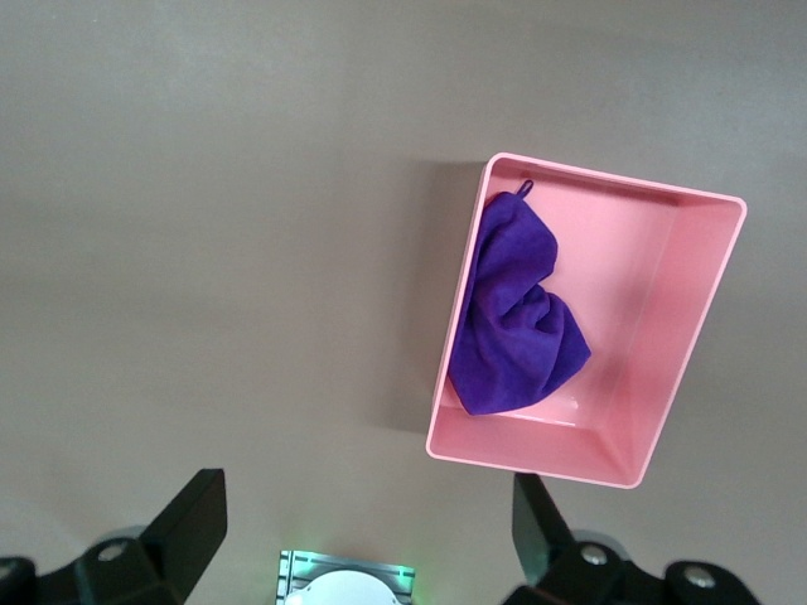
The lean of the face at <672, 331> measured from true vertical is 0°.
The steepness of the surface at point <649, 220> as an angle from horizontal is 1°.
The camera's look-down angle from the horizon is 72°.
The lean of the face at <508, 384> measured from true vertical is 84°.
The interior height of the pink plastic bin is 99 millimetres.
